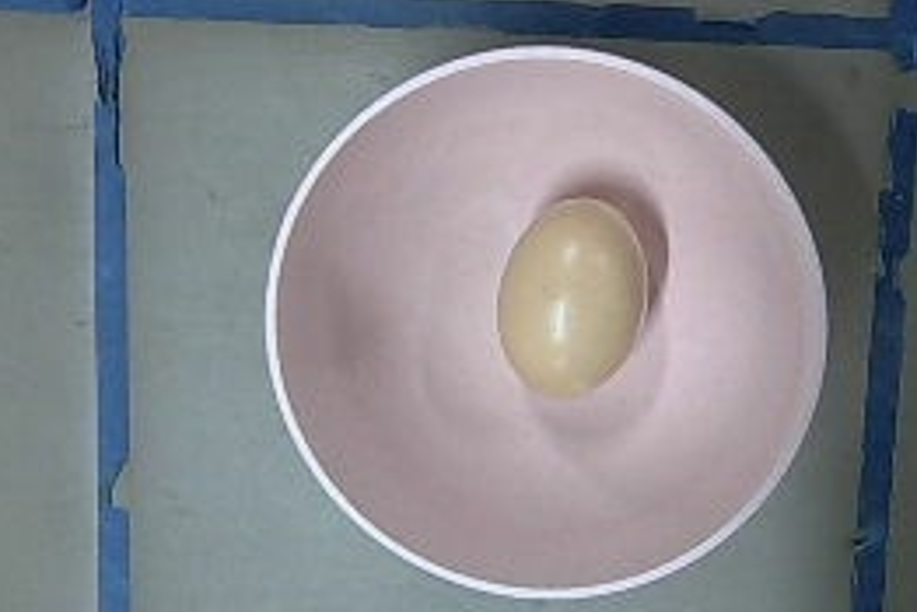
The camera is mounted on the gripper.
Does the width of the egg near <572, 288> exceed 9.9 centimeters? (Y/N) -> N
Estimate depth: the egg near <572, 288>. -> 0.460 meters
